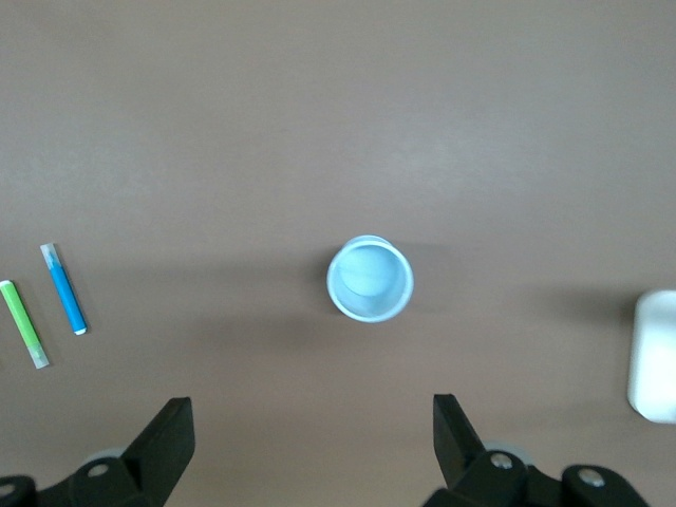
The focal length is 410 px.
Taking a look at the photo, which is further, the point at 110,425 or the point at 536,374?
the point at 110,425

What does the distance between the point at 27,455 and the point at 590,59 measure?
938 millimetres

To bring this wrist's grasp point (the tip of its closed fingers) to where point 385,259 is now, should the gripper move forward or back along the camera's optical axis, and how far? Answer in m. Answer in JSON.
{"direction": "forward", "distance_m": 0.344}

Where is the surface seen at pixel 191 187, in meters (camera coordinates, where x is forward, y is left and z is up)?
(0.537, 0.196, 0.089)

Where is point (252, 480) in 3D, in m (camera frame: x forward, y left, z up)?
(0.582, 0.126, -0.323)

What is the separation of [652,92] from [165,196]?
2.033ft

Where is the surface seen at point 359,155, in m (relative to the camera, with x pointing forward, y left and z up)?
(0.518, -0.024, 0.126)

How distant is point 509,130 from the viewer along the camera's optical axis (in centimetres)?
50.2

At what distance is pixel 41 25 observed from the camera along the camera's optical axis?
524 mm

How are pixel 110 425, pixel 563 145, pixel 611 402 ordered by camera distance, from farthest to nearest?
pixel 110 425, pixel 611 402, pixel 563 145

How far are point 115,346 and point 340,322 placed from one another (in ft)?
1.050

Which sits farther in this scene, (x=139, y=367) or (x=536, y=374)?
(x=139, y=367)

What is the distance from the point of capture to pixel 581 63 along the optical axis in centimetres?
48.7

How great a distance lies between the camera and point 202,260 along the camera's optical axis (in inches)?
21.57

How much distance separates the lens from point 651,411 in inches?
20.33

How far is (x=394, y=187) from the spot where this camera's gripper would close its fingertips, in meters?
0.392

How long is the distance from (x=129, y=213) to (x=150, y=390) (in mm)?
249

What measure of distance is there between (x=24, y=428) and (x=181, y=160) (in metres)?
0.462

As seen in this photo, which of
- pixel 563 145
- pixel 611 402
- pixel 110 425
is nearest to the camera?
pixel 563 145

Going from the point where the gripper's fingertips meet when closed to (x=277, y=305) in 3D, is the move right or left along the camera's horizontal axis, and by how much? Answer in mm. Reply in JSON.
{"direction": "left", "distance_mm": 74}

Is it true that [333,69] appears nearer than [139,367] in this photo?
Yes

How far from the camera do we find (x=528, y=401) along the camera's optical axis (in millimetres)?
540

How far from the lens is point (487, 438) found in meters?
0.551

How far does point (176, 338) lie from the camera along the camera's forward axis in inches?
22.18

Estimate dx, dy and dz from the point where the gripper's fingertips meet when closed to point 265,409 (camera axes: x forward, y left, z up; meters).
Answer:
(0.404, 0.093, -0.155)

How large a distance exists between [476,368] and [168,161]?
490 millimetres

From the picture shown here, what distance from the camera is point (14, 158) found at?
549mm
